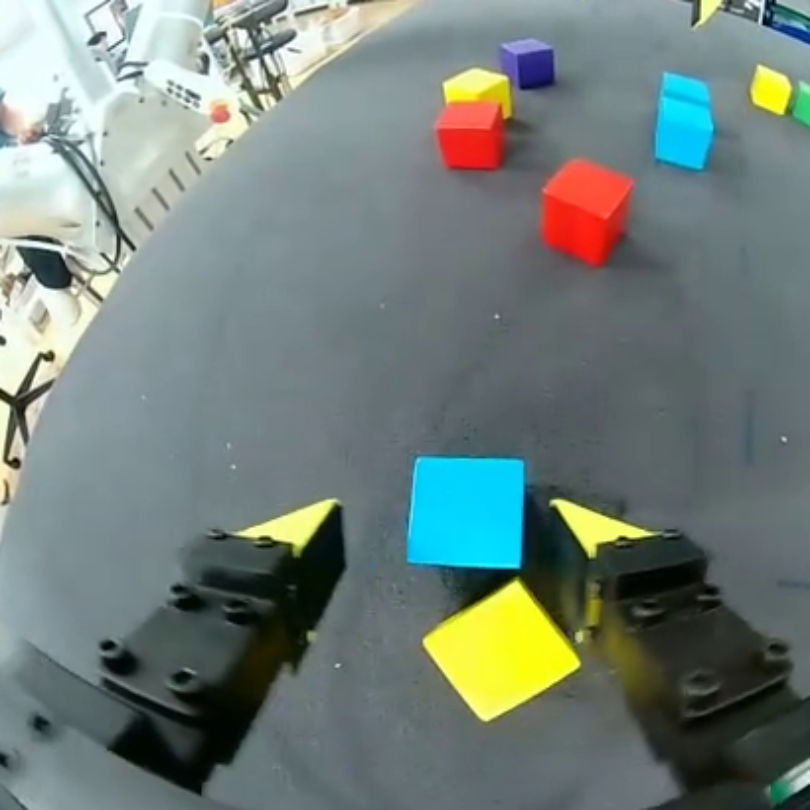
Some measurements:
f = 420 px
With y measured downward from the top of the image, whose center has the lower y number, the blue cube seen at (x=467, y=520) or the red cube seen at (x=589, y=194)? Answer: the red cube
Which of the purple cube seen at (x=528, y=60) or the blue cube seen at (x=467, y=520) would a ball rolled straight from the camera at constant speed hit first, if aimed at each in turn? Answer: the blue cube
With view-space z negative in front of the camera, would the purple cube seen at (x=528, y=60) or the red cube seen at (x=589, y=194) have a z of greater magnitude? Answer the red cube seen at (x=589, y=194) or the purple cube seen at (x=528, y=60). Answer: the purple cube
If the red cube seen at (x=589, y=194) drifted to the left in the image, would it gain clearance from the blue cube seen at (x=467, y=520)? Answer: no
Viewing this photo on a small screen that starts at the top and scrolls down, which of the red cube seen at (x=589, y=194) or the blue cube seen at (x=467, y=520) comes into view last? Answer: the blue cube
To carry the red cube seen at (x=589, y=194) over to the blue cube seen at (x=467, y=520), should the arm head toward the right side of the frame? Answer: no
